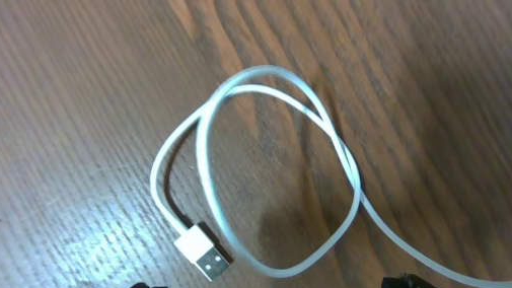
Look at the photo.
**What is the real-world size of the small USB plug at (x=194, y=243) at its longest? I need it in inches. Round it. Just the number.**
1

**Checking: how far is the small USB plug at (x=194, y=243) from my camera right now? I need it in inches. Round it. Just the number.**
6

